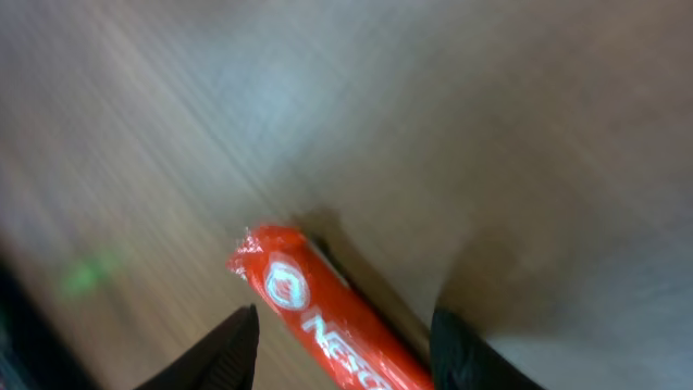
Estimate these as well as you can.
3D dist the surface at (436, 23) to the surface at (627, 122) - 1.6 inches
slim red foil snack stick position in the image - (314, 315)
